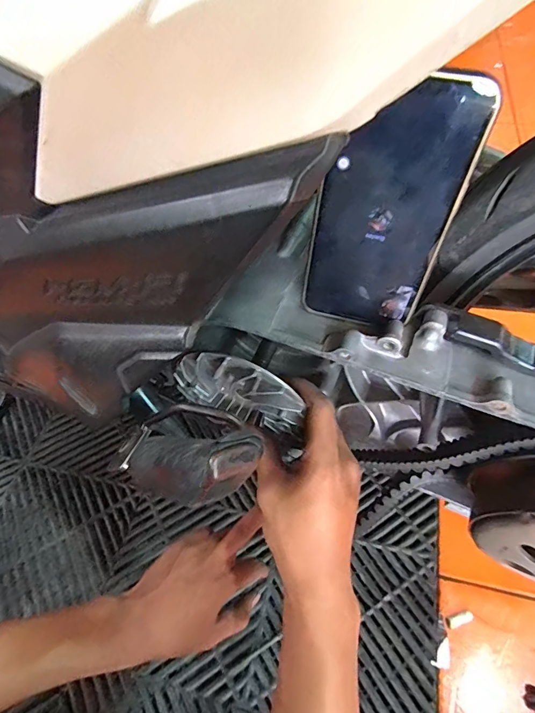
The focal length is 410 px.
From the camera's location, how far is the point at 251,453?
0.17 meters

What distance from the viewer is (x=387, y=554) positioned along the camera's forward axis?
0.53m

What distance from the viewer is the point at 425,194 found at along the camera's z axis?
0.21 m

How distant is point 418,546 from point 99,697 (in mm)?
412

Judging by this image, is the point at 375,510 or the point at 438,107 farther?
the point at 375,510

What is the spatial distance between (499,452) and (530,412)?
48 millimetres

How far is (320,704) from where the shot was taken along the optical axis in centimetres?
24.9

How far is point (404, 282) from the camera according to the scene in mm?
255

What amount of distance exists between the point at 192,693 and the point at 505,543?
0.39 metres

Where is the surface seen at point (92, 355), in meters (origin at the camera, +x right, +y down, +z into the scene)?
(-0.089, -0.001, 0.211)

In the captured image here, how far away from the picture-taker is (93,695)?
46.7cm

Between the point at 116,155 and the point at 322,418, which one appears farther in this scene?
the point at 322,418

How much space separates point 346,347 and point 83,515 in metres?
0.50

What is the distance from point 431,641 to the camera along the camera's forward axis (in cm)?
47.4

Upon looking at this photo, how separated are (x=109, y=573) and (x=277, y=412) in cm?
39.4

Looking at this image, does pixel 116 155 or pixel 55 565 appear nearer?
pixel 116 155

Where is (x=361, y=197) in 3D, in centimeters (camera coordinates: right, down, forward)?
(5.1, -8.6, 22.5)

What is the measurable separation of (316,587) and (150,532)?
356 millimetres

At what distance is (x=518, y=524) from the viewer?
10.52 inches

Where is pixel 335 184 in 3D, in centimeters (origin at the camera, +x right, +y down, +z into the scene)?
(3.7, -9.3, 22.4)

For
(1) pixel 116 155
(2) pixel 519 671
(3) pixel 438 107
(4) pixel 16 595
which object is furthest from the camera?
(4) pixel 16 595

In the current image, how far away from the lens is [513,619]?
482 mm

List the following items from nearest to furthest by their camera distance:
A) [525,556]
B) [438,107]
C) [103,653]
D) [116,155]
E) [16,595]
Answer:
[116,155] < [438,107] < [525,556] < [103,653] < [16,595]
